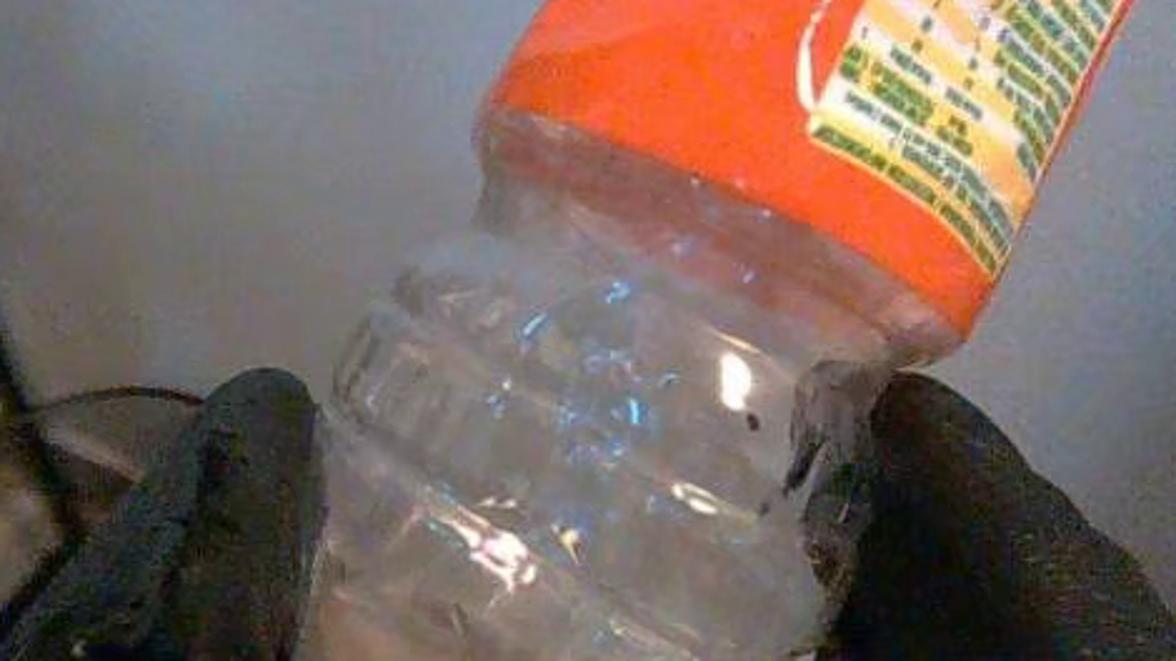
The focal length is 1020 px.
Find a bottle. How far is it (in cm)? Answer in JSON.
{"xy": [771, 128], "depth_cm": 7.2}
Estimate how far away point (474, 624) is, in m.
0.080
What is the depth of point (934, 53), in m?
0.074
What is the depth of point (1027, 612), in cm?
6.5
